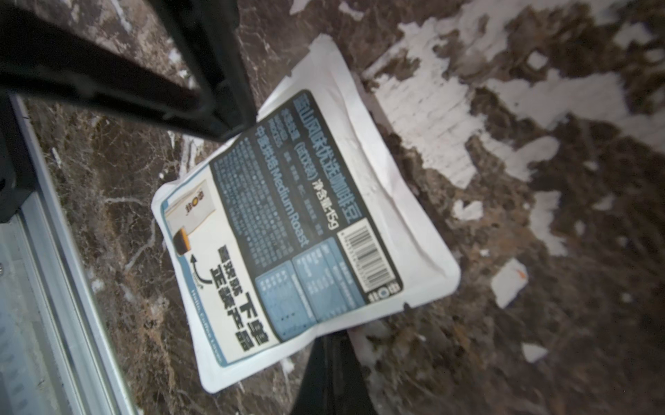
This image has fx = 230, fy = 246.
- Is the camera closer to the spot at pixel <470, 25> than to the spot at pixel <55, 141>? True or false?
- true
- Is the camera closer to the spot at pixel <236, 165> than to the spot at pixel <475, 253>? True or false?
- false
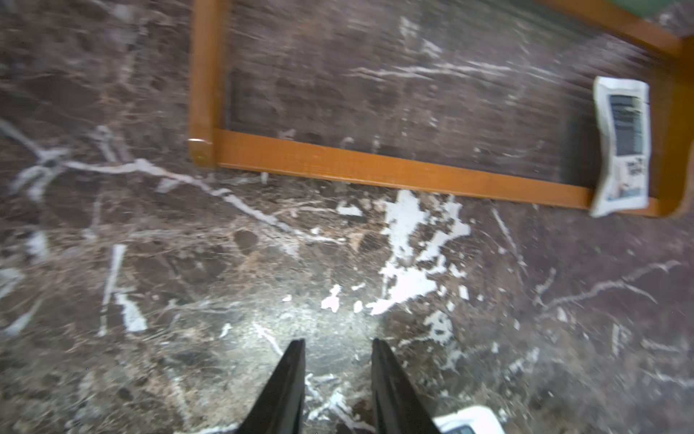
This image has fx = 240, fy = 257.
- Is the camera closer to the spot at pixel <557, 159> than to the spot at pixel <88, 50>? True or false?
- false
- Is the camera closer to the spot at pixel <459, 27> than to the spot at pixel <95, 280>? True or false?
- false
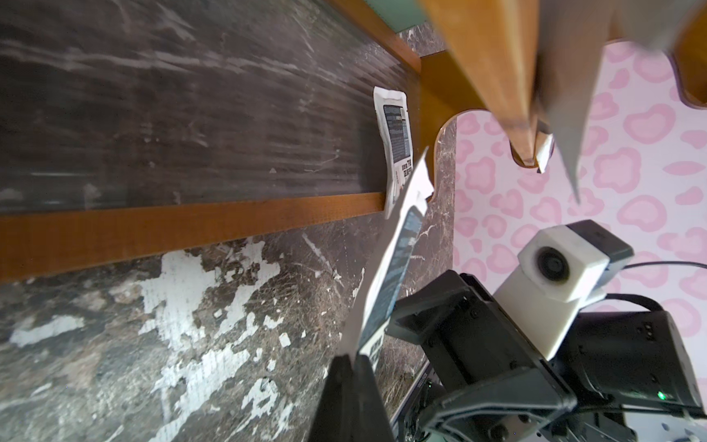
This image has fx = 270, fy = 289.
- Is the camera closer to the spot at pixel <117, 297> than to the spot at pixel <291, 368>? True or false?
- true
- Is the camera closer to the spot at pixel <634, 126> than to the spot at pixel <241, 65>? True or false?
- false
